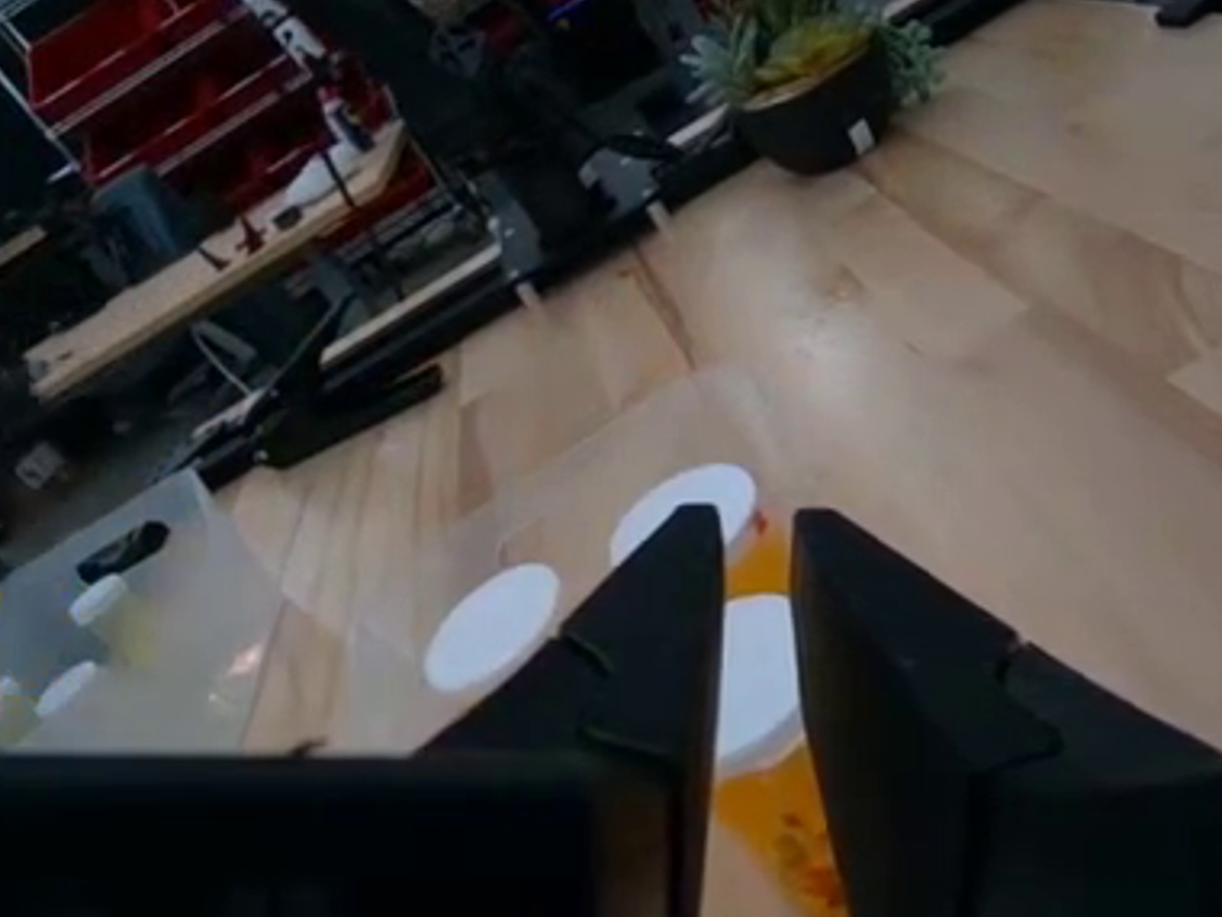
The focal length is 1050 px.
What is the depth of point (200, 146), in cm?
348.1
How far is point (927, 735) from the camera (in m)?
0.067
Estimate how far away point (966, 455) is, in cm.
36.2
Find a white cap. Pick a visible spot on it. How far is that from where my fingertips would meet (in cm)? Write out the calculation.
Where the fingertips would meet: at (777, 566), depth ≈ 11.0 cm
White cap: at (496, 625), depth ≈ 29.1 cm
Forward = object depth - fingertip depth = 29.1 - 11.0 = 18.1 cm
Right of the fingertips ≈ -6.2 cm
Down from the fingertips ≈ 4.8 cm
Straight-line distance = √(forward² + right² + down²) = √(18.1² + (-6.2)² + 4.8²) = 19.7 cm
